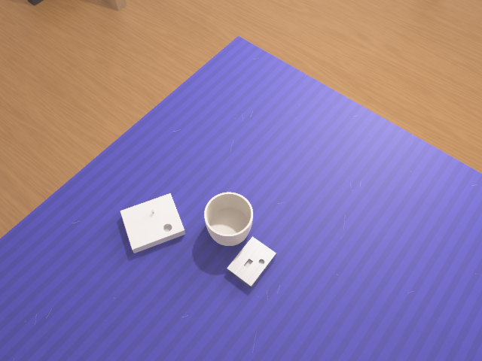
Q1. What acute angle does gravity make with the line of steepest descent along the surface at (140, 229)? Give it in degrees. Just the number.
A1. 90

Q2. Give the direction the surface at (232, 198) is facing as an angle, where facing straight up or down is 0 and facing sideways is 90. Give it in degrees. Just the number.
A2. 88

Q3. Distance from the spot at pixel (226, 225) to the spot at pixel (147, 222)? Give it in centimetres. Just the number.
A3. 12.8

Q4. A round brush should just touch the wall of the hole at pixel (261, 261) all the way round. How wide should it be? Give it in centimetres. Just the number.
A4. 0.9

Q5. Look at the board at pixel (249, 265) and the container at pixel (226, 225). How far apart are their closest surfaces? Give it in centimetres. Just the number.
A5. 0.7

